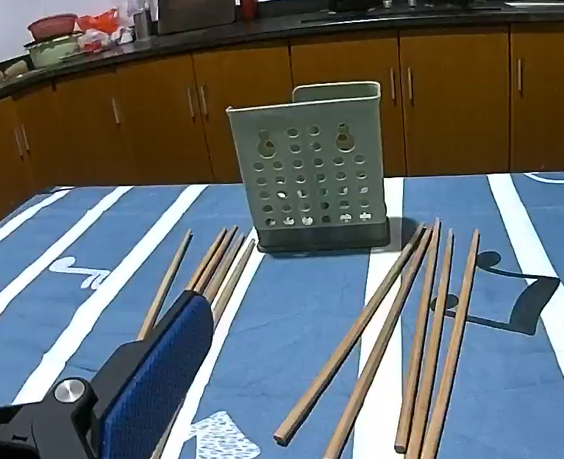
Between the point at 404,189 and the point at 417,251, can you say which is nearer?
the point at 417,251

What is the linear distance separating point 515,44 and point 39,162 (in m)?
1.921

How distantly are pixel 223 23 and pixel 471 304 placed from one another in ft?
6.467

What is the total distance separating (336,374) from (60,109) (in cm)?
197.3

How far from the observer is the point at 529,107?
4.371ft

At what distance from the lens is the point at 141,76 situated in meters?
1.656

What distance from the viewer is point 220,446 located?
0.823 feet

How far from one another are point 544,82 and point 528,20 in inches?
8.89

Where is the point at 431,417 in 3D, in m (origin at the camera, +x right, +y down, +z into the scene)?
(0.080, 0.113, 0.241)

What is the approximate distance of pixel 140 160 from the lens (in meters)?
1.848

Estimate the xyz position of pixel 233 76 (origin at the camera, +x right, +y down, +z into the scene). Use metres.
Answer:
(-0.189, -0.535, 1.560)

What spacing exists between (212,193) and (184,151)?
1243 mm

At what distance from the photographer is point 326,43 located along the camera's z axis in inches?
55.81

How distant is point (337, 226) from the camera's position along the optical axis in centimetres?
41.5

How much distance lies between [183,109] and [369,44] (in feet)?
2.446

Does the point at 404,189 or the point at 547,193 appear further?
the point at 404,189

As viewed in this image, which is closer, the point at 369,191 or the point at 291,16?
the point at 369,191

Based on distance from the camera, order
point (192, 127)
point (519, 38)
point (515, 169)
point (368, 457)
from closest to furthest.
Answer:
point (368, 457) < point (519, 38) < point (515, 169) < point (192, 127)

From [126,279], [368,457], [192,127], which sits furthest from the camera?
[192,127]

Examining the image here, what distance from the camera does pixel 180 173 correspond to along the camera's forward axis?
1824 millimetres

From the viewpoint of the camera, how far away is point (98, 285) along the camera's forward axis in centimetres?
43.1

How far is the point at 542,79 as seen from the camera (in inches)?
50.04

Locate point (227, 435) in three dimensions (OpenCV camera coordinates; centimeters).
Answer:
(-4.0, 12.6, 25.9)
